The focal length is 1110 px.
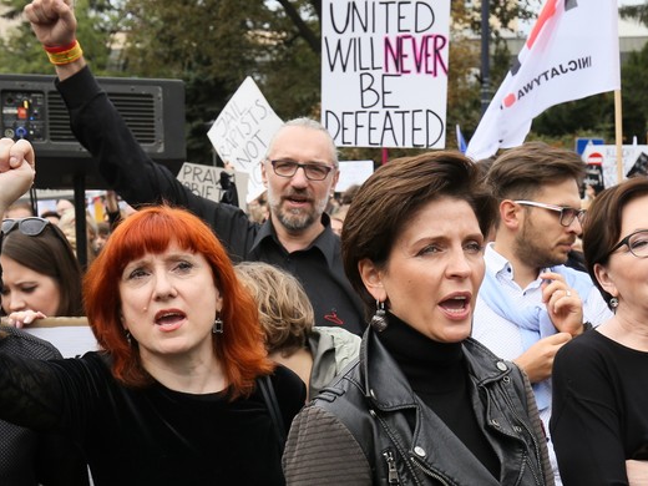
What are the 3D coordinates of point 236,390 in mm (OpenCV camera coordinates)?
(-243, 408, 3067)

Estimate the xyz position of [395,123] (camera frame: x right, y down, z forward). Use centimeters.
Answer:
(44, -72, 674)

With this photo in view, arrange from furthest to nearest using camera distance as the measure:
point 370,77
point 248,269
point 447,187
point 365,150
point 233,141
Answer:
1. point 365,150
2. point 233,141
3. point 370,77
4. point 248,269
5. point 447,187

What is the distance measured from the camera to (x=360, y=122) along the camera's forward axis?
6.82 m

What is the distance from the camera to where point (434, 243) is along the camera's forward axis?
252cm

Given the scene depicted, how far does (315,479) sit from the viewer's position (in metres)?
2.30

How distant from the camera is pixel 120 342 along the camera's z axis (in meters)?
3.02

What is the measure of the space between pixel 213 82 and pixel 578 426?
30.8m

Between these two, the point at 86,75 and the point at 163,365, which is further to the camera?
the point at 86,75

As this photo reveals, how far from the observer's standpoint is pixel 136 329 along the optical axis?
9.80 feet

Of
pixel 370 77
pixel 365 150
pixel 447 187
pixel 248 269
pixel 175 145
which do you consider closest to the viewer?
pixel 447 187

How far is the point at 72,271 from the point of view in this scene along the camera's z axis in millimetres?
3991

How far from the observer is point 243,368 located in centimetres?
313

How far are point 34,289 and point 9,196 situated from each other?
4.18ft

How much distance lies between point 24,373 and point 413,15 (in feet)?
15.4

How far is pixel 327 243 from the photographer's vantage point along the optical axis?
465 centimetres

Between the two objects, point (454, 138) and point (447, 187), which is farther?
point (454, 138)

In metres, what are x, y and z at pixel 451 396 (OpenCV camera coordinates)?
(0.29, 0.35, 2.54)

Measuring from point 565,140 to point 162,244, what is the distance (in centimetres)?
3336

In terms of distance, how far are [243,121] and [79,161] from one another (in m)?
4.29

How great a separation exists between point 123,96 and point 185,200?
1.02 m

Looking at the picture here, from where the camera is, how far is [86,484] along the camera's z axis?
3.06m
